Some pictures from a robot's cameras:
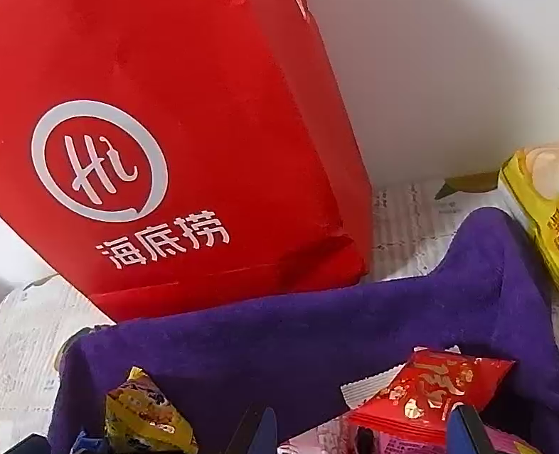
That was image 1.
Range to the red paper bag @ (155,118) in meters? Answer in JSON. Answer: {"value_m": 0.200}
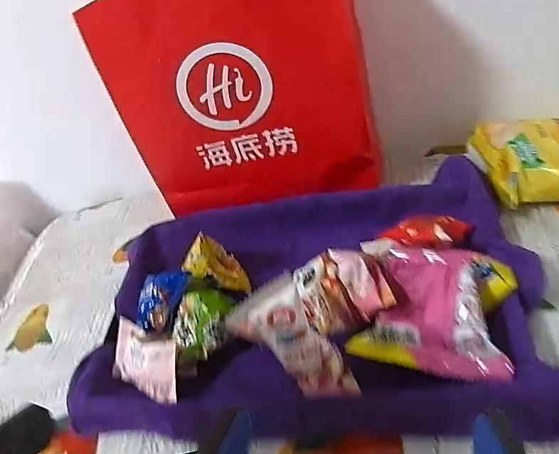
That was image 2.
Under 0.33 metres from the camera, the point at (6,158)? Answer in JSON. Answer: {"value": false}
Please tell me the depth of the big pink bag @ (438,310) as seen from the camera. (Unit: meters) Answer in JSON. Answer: {"value_m": 0.250}
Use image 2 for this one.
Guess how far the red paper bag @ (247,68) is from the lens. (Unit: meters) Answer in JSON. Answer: {"value_m": 0.348}
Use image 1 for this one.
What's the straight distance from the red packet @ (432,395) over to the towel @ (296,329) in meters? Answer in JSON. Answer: {"value_m": 0.111}
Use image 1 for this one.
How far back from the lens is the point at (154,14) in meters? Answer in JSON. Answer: {"value_m": 0.165}
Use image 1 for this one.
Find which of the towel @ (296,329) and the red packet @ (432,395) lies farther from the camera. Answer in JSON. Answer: {"value": "towel"}
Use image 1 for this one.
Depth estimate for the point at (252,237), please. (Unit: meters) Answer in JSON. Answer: {"value_m": 0.253}
